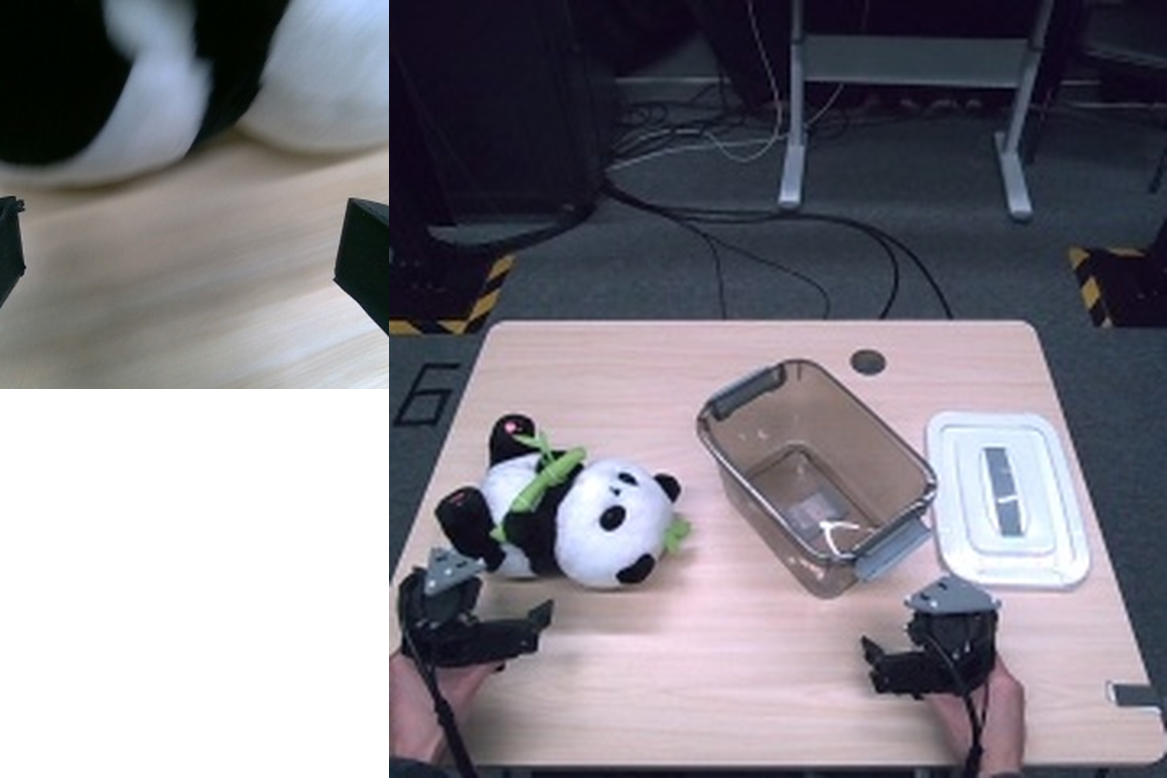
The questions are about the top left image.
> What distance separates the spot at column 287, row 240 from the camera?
15.1cm.
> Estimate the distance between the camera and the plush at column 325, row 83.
10.9cm.
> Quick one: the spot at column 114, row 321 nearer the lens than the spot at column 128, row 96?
No.
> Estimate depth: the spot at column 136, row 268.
13.5cm.
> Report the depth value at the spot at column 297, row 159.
16.9cm.
